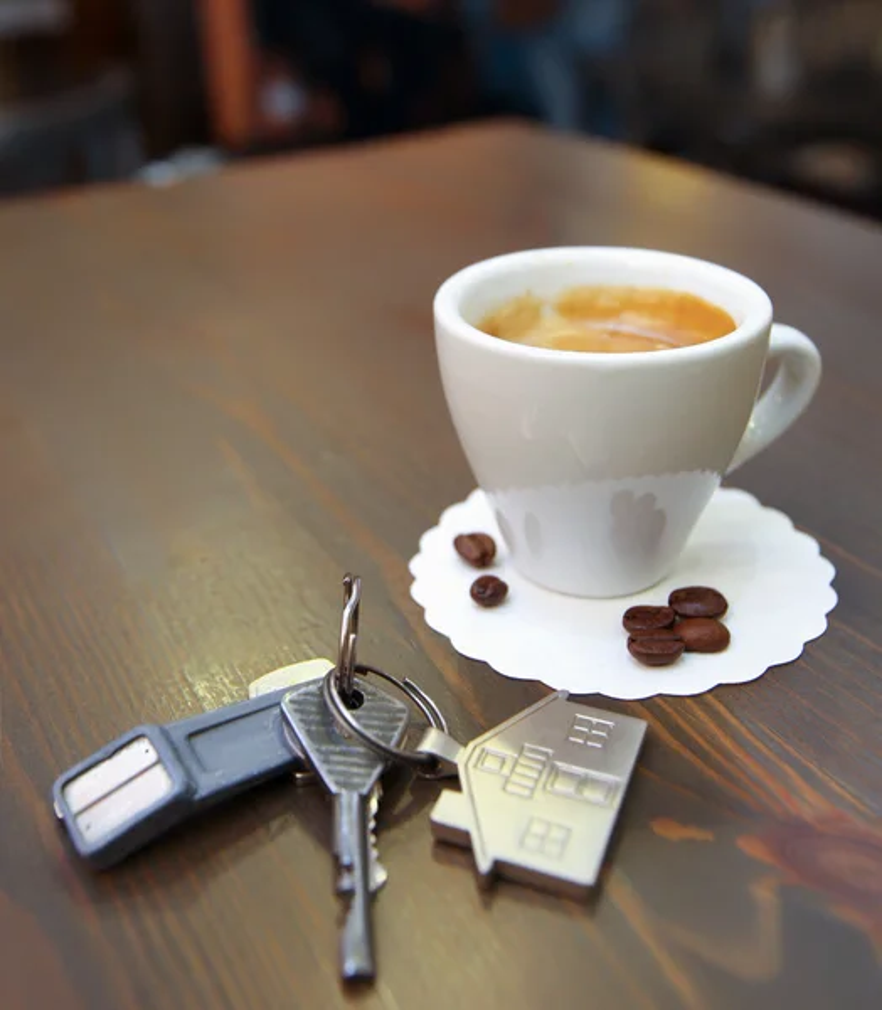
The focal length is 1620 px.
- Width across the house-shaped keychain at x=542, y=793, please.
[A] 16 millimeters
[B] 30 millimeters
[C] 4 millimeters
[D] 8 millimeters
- [B]
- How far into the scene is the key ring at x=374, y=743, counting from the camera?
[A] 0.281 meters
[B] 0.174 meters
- [A]
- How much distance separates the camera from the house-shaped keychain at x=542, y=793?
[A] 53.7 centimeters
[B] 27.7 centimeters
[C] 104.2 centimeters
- [B]
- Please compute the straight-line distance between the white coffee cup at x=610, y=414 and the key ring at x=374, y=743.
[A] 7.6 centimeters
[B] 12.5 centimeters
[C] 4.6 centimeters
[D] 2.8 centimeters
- [A]
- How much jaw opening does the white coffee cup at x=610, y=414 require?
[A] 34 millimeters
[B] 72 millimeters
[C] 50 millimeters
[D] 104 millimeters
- [B]
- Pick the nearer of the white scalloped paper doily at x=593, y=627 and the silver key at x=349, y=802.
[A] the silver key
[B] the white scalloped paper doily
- [A]
